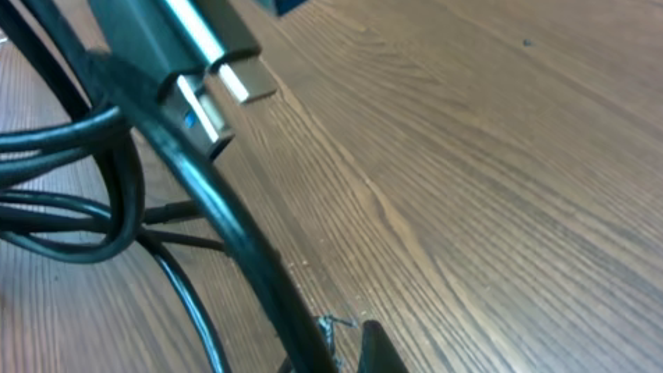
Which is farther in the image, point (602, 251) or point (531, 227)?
point (531, 227)

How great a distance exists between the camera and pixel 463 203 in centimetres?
35.6

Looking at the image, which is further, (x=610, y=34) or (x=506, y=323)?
(x=610, y=34)

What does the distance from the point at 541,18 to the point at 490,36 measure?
0.194ft

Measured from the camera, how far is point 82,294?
1.302ft

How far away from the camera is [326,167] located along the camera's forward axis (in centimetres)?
41.6

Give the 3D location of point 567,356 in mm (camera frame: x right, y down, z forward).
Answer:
(145, 104, 270)

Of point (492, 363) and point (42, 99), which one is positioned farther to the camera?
point (42, 99)

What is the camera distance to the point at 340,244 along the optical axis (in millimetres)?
362

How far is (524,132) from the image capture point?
38.4cm

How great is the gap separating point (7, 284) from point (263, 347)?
0.269m

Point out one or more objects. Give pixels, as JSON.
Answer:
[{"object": "smaller silver plug", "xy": [247, 81]}]

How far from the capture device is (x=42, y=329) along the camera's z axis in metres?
0.386

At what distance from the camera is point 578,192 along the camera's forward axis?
33.6 cm

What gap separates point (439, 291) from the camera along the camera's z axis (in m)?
0.317

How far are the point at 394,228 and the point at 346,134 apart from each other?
4.76 inches

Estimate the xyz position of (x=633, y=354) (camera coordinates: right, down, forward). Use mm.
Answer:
(181, 101, 262)

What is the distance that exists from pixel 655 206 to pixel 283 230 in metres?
0.284
